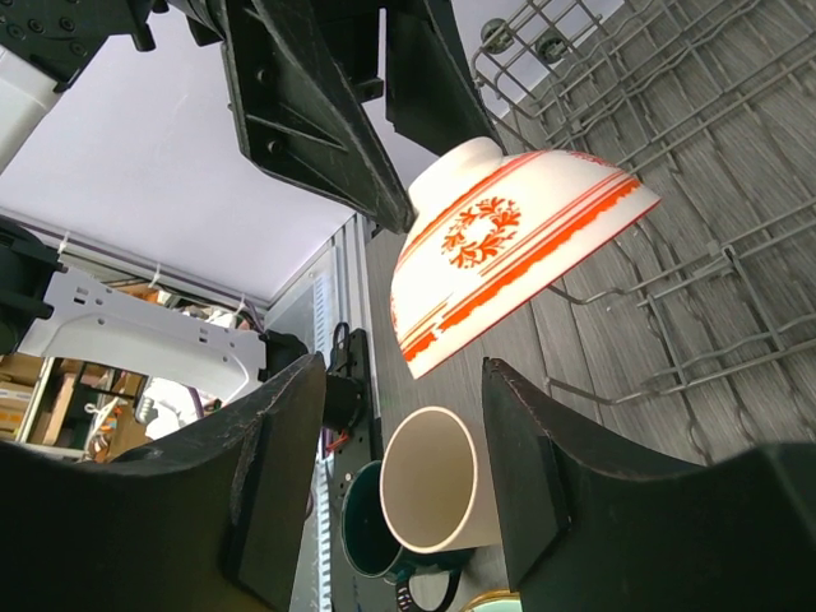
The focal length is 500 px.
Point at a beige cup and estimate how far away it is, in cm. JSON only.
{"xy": [437, 497], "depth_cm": 35.5}
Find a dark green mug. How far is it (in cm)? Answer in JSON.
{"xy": [375, 553], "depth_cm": 41.5}
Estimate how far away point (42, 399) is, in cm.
309.4
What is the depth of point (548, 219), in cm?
14.7
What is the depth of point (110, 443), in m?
3.052
